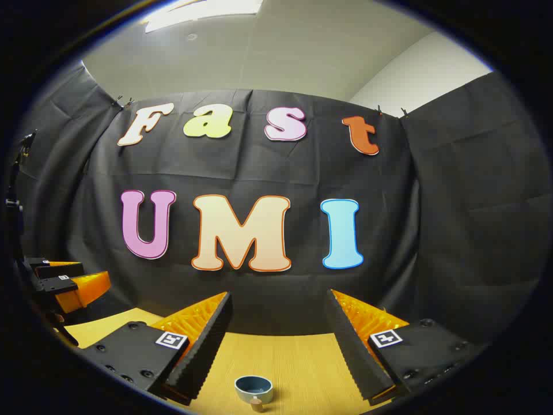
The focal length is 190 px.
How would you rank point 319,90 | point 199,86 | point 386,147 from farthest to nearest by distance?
point 319,90, point 199,86, point 386,147

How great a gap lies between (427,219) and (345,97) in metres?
1.78

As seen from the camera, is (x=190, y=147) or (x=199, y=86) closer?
(x=190, y=147)

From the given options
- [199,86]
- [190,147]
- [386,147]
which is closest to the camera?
[190,147]

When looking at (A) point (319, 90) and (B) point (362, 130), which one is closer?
(B) point (362, 130)

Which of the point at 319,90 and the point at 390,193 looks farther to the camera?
the point at 319,90

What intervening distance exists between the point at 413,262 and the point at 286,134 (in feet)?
2.80

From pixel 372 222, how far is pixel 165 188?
82.5 centimetres

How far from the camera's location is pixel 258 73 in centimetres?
126.5

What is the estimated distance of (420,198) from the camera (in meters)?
0.69

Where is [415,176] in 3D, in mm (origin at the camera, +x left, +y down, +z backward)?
(-716, -189, -749)

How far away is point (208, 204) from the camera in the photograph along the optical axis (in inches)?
25.16

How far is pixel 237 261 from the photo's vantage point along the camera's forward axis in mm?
598

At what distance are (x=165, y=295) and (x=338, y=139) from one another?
42.43 inches

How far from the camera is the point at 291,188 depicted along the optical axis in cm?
68.0

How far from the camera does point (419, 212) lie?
26.78 inches

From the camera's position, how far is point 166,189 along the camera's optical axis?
62.2 centimetres

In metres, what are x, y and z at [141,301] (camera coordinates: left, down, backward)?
(0.573, 0.440, -0.516)

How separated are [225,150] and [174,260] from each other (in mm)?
528

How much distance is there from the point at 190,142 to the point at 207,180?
0.724 feet

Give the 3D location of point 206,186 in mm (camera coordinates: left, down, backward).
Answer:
(263, -90, -654)

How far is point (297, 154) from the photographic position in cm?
72.8

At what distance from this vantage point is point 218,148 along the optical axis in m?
0.70
